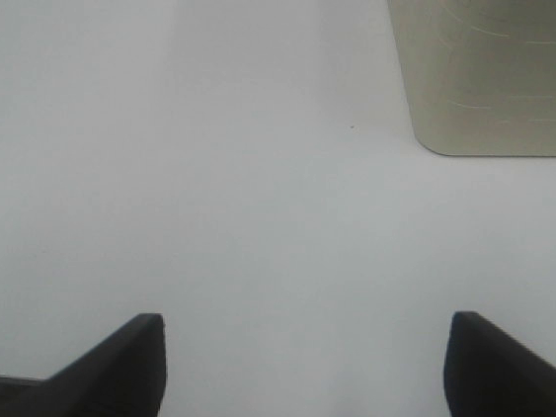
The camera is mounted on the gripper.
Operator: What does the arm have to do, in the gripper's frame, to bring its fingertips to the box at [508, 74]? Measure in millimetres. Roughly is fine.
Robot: Right 147mm / up 43mm / forward 258mm.
